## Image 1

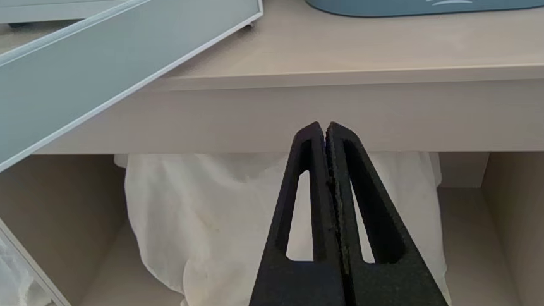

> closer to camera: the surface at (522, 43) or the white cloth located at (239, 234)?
The surface at (522, 43).
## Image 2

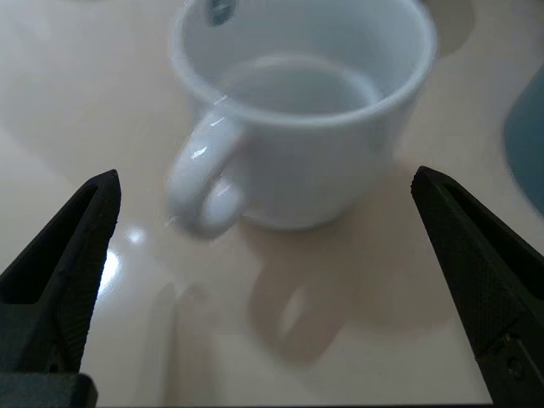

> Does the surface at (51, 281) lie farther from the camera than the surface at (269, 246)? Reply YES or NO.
NO.
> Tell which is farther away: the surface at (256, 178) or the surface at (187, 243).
The surface at (187, 243).
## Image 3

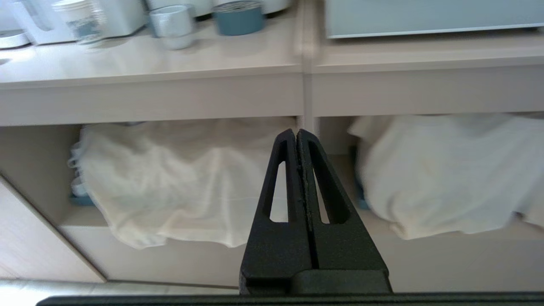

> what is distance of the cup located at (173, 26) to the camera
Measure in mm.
Roughly 548 mm.
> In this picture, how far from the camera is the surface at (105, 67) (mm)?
Roughly 543 mm.
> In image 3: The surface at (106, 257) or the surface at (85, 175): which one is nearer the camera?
The surface at (85, 175).
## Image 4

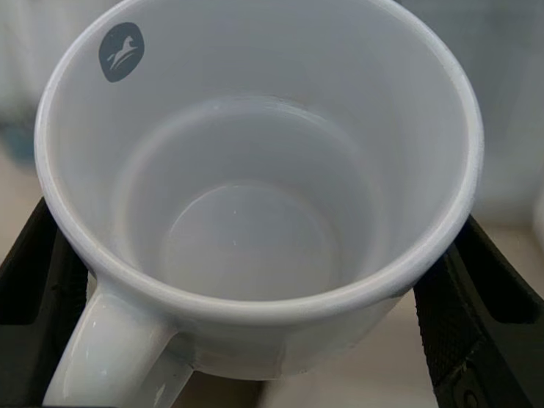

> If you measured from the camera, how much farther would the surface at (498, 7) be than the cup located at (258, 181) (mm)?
Roughly 423 mm.
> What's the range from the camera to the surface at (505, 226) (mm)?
Roughly 474 mm.
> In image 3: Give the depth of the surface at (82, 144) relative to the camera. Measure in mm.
Roughly 898 mm.
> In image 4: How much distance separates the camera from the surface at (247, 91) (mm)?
Roughly 129 mm.
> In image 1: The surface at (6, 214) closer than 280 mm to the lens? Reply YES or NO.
NO.
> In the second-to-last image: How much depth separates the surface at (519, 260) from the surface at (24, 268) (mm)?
Roughly 330 mm.
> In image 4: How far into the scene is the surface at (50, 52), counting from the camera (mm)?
Roughly 601 mm.
